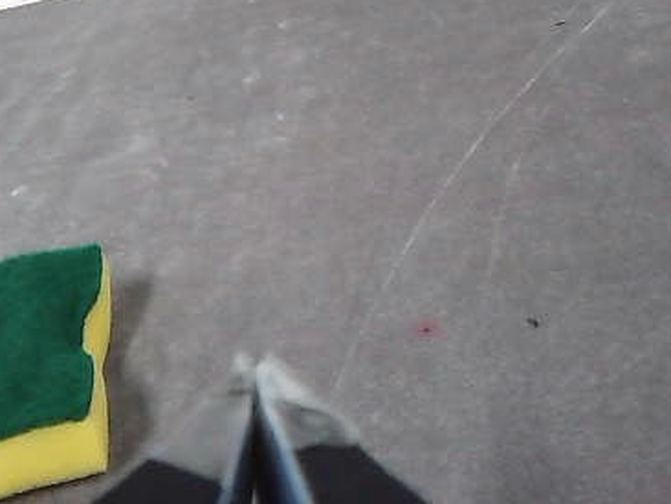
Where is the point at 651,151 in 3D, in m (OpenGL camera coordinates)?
(0.135, 0.044, -0.370)

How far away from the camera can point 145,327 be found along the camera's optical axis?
34.2 cm

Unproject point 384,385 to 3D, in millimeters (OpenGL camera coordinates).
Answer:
(17, -46, -291)

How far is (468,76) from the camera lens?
461 millimetres

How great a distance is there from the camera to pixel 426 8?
55.2 centimetres

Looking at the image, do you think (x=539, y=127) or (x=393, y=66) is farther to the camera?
(x=393, y=66)

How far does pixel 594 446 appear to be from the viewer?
25.7 cm

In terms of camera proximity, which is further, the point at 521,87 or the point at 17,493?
the point at 521,87

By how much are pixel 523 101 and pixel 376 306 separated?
16.1cm

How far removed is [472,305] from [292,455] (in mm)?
224

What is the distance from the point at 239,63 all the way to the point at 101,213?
17.1 cm

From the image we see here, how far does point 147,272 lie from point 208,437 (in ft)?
0.922

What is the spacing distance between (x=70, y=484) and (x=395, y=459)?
0.112m

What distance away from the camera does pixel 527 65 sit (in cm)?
45.6

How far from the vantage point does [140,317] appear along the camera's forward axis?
348 mm

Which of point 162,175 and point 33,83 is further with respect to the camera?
point 33,83

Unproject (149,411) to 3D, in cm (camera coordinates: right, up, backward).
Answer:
(-6.9, -5.9, -30.3)

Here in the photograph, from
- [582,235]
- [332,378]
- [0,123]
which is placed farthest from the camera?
[0,123]

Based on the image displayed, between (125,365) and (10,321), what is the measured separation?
4.8cm

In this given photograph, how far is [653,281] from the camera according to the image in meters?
0.307

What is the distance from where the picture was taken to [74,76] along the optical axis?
59.2 cm

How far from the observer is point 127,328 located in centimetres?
34.4

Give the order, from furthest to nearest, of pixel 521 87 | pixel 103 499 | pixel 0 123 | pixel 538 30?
pixel 0 123 → pixel 538 30 → pixel 521 87 → pixel 103 499
